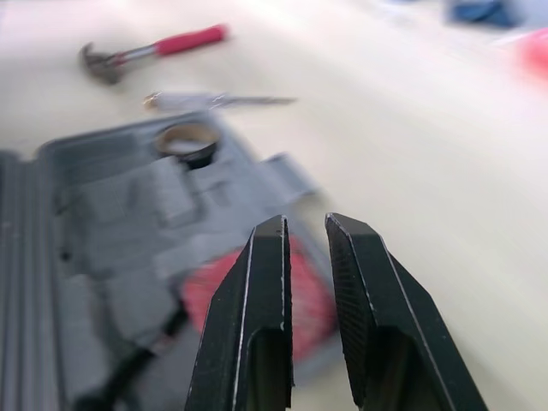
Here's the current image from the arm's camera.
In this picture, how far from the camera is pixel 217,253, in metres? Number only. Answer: 0.172
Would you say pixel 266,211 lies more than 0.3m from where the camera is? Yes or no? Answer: no
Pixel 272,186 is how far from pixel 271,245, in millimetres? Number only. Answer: 133
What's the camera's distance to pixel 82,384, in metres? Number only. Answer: 0.120
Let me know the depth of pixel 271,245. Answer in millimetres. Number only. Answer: 74
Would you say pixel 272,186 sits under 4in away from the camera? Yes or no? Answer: no
